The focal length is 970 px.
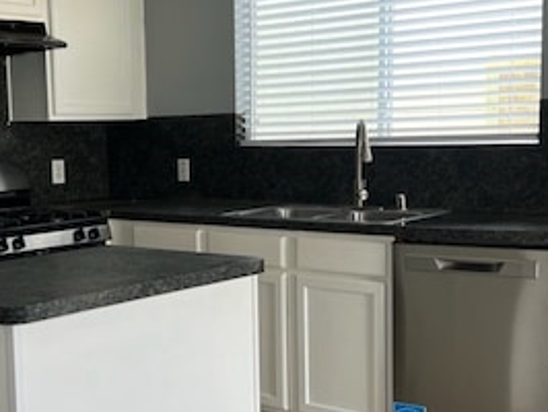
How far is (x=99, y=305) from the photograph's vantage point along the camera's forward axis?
7.25 feet

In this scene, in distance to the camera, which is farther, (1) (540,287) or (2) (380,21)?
(2) (380,21)

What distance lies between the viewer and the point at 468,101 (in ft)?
13.6

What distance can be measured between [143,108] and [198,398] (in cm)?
279

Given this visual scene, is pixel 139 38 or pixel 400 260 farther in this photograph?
pixel 139 38

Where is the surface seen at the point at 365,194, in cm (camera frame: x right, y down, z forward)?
(40, -5, 439)

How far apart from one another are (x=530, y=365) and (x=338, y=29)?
6.01 ft

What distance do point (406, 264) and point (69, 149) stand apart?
85.8 inches

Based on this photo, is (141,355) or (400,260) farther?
(400,260)

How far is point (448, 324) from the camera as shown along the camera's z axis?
11.6 feet

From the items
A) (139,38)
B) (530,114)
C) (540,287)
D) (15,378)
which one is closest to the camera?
(15,378)

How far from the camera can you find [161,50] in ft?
16.5

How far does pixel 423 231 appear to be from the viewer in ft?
11.7

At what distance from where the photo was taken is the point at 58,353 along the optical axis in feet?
7.03

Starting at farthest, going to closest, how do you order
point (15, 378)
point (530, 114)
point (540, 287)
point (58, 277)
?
point (530, 114), point (540, 287), point (58, 277), point (15, 378)

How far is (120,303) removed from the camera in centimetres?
228

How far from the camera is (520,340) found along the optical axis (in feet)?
11.1

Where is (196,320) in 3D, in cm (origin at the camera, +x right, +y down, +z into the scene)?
(-20, 30, 253)

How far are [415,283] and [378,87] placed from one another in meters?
1.12

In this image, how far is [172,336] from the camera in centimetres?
245

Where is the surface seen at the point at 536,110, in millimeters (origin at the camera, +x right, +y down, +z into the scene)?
(1028, -373, 3986)

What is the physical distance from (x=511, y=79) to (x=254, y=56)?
4.27 ft

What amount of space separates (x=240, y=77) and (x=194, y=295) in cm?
244
